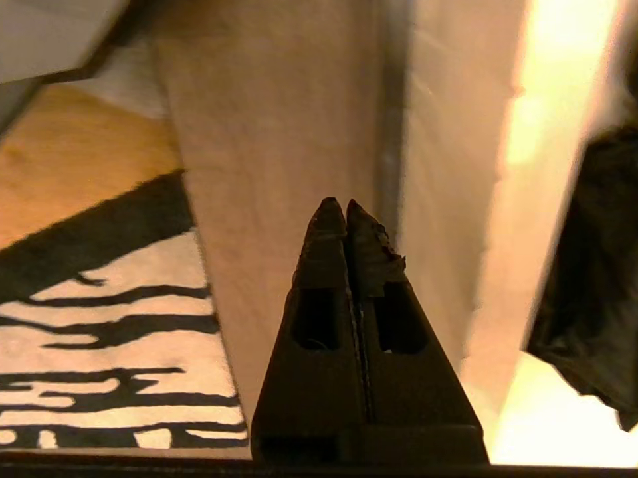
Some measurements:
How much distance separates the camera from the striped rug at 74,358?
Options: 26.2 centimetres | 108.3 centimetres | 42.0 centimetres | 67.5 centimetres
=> 67.5 centimetres
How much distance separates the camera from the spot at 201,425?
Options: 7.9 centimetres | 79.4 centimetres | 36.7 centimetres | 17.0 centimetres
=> 79.4 centimetres
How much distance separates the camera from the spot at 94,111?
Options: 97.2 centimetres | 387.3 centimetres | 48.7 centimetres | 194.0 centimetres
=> 48.7 centimetres
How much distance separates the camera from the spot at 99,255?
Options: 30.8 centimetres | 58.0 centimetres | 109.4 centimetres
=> 58.0 centimetres
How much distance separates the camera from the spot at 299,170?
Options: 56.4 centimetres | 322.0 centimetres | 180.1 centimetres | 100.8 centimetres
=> 56.4 centimetres
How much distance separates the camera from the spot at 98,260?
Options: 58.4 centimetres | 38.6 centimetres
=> 58.4 centimetres
